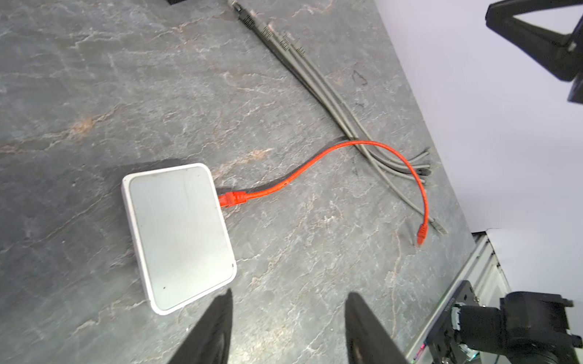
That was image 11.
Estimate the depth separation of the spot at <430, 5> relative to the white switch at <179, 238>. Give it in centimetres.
42.9cm
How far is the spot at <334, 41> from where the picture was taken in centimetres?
47.3cm
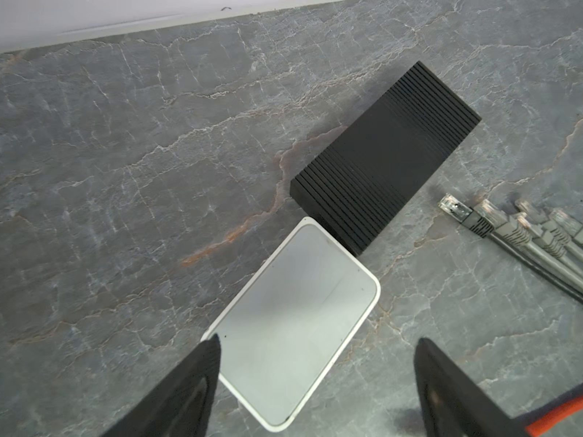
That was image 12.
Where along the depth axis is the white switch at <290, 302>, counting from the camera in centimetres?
15.6cm
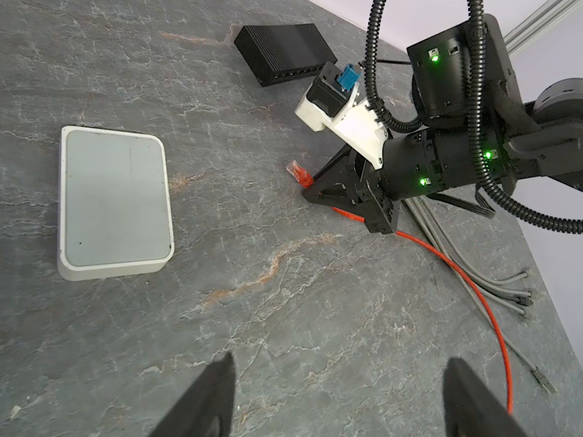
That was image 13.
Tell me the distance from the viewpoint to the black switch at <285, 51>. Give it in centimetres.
44.2cm
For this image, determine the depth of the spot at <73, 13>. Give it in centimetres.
33.8cm
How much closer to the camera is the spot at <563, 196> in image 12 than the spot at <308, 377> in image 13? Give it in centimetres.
14.0cm
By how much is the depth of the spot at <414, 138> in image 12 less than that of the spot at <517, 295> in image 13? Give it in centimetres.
39.4cm
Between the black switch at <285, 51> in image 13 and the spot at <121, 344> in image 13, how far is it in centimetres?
34.6cm
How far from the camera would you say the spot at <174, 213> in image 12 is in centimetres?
19.0cm
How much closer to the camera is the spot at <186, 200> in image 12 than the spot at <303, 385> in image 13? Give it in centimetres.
13.2cm
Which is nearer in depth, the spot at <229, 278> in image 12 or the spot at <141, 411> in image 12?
the spot at <141, 411> in image 12
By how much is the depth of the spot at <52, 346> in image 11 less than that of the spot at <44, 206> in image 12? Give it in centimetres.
3.2cm
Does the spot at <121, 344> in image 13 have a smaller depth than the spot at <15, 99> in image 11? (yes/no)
no
